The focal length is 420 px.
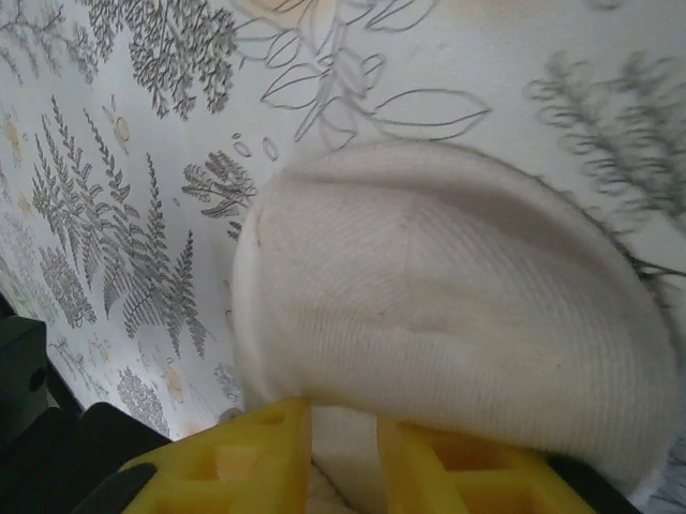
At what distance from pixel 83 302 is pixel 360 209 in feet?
0.680

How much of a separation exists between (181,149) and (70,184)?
3.91 inches

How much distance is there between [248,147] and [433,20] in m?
0.052

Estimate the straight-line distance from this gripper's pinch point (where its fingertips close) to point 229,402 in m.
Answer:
0.070

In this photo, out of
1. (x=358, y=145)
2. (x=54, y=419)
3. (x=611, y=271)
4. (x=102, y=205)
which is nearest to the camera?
(x=611, y=271)

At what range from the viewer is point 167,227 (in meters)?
0.137

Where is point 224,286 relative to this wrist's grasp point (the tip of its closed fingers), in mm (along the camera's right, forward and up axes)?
(-37, 32, 27)

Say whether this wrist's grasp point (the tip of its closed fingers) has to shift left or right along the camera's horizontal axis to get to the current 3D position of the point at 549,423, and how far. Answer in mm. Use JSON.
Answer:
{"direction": "right", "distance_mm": 30}

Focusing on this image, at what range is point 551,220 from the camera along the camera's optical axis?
0.199 feet

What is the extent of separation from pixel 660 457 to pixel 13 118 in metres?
0.272

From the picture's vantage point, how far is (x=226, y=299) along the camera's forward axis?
12.6cm

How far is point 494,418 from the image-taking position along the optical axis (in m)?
0.067

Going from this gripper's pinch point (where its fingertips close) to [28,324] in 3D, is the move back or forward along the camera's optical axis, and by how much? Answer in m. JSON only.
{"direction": "forward", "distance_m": 0.018}

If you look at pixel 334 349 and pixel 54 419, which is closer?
pixel 334 349

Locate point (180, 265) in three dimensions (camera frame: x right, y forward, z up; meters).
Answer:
(-0.055, 0.138, -0.003)

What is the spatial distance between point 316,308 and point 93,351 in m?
0.211

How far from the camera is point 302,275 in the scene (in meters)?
0.089

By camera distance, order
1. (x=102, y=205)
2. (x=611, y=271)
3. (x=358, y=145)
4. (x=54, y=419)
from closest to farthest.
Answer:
(x=611, y=271)
(x=358, y=145)
(x=54, y=419)
(x=102, y=205)

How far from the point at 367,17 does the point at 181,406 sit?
16.7 cm

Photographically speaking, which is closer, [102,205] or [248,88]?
[248,88]

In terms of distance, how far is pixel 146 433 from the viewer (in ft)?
0.353

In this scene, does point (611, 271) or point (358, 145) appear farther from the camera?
point (358, 145)

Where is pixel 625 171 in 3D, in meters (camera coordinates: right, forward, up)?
(0.036, 0.054, 0.011)

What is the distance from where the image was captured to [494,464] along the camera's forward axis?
0.068 m

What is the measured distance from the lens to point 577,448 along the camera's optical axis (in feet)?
0.204

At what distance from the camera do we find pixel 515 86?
2.31 inches

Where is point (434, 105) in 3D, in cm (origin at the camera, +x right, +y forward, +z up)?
(1.4, 6.7, 2.4)
